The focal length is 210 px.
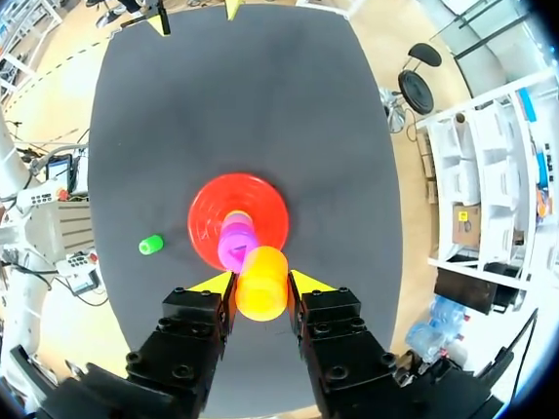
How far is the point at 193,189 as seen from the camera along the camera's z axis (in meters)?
0.335

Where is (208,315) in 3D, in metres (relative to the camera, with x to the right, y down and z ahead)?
(-0.027, 0.041, 0.069)

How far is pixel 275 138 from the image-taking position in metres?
0.357

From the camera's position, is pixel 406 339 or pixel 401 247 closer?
pixel 401 247

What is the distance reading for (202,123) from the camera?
1.090ft

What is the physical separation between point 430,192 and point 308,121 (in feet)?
4.689

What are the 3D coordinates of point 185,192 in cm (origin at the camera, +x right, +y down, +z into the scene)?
(-16.3, -2.9, 33.3)

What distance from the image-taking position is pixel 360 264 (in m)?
0.396

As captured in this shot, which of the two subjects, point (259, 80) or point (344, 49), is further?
point (344, 49)

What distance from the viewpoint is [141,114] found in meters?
0.308

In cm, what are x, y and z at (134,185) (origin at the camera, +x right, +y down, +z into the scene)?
(-27.0, -4.2, 31.3)

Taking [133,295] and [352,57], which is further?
[352,57]

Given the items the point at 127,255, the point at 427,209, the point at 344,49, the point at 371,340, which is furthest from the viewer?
the point at 427,209

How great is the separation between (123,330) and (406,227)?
157.5 cm

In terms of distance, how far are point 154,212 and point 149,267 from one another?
107mm

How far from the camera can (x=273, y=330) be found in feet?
1.211

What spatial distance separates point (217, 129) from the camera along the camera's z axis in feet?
1.107

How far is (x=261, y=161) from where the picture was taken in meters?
0.354

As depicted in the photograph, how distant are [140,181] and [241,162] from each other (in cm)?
19.4

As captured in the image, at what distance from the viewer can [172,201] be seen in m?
0.329

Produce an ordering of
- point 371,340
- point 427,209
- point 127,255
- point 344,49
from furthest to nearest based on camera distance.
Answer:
point 427,209 > point 344,49 > point 127,255 > point 371,340

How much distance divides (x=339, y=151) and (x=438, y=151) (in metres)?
1.357

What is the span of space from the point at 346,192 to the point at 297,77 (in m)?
0.255
